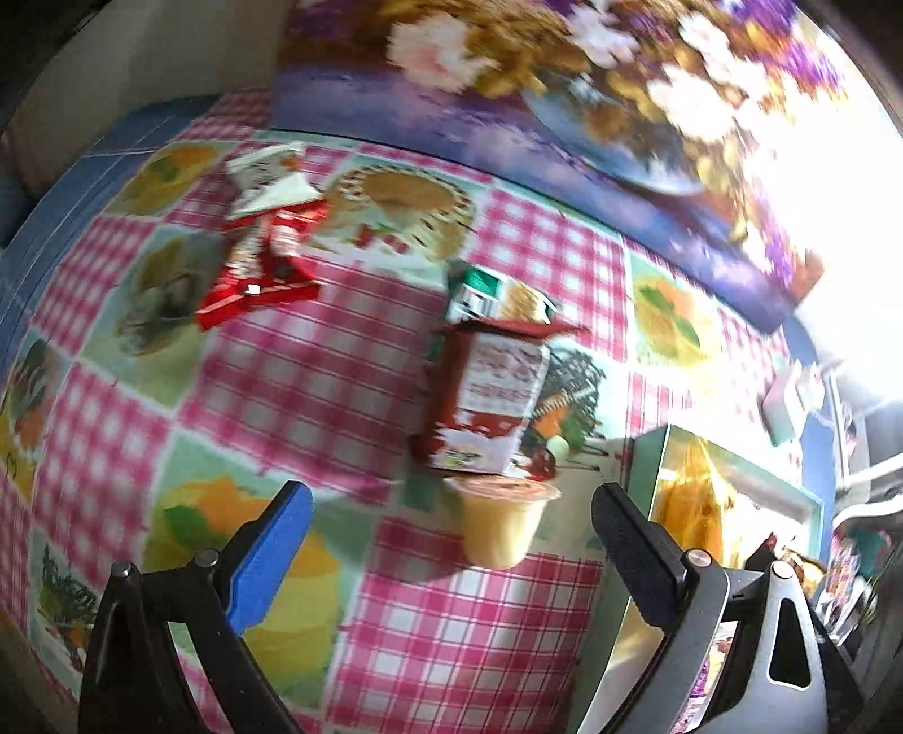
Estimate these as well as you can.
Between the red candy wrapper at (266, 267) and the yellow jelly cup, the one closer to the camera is the yellow jelly cup.
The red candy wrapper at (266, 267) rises 0.05 m from the table.
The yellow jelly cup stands 0.04 m high.
